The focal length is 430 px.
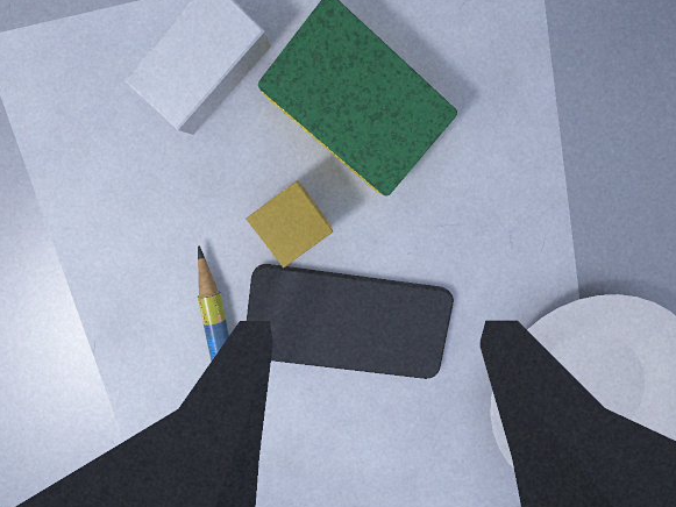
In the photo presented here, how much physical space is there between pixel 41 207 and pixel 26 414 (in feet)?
0.534

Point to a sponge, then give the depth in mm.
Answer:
(356, 97), 272 mm

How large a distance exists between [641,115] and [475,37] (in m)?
0.134

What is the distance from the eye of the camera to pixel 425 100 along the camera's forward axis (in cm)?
27.4

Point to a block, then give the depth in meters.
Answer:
[290,223], 0.276 meters

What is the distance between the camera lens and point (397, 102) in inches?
10.78

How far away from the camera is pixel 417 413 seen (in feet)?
1.148

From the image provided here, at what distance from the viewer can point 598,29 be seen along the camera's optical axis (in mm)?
302

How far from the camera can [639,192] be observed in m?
0.326

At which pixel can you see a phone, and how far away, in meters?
(351, 320), 0.324 meters

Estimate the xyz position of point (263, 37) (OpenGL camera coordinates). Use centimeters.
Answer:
(-4.6, 13.2, -26.5)

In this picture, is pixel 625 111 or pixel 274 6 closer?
pixel 274 6

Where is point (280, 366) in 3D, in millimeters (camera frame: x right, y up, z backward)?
(-44, -88, -336)

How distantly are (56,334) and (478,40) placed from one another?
0.371m

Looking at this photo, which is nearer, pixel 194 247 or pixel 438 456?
pixel 194 247

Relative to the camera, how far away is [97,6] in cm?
28.3

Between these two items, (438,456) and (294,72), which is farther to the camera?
(438,456)

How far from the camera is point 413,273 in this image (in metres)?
0.328

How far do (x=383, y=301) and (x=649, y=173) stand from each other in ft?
0.715

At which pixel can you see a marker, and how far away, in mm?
[211,307], 308 mm

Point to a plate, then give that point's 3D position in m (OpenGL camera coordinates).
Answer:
(626,362), at (0.228, -0.086, -0.347)

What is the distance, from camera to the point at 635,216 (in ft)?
1.080
